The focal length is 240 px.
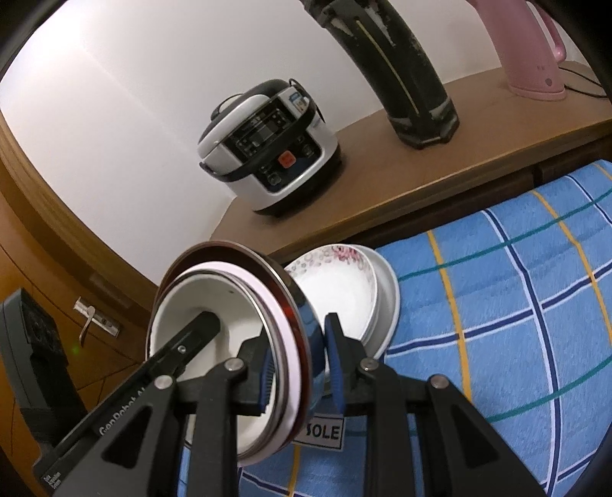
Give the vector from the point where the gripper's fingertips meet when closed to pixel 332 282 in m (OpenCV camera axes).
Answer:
(0.040, -0.012, 0.151)

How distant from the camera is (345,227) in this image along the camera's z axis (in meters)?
0.294

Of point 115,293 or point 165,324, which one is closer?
point 165,324

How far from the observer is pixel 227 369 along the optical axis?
7.3 cm

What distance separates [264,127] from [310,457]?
15.89 inches

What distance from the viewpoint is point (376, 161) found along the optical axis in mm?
332

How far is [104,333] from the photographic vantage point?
18.17 inches

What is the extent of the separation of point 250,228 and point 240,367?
1.399 ft

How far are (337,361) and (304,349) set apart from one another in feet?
0.050

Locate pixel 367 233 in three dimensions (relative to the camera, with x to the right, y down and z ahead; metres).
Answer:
(0.091, -0.037, 0.299)

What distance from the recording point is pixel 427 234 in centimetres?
24.7

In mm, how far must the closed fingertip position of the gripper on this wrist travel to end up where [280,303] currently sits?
35

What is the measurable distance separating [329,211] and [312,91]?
1.310 feet

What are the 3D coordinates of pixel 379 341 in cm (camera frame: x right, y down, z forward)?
(7.6, 7.5, 20.2)

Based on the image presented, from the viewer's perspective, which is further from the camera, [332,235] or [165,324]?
[332,235]

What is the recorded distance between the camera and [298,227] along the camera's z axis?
350 millimetres

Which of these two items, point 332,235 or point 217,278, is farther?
point 332,235

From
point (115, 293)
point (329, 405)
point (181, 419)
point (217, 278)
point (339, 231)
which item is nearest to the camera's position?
point (181, 419)

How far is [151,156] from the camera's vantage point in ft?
1.739

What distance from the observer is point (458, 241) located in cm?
21.1

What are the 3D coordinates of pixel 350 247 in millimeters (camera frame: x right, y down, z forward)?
(56, -15, 247)

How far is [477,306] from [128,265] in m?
0.588

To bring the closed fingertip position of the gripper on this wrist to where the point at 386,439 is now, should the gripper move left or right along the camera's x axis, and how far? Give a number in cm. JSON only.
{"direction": "right", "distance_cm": 2.1}

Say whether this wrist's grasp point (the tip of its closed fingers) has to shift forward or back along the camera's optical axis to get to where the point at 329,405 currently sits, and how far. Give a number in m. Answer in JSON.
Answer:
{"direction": "forward", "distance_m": 0.067}

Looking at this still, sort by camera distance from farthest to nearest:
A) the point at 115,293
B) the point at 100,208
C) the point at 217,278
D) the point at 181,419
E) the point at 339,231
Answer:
the point at 115,293
the point at 100,208
the point at 339,231
the point at 217,278
the point at 181,419

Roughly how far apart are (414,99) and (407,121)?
0.040 metres

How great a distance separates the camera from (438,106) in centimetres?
22.5
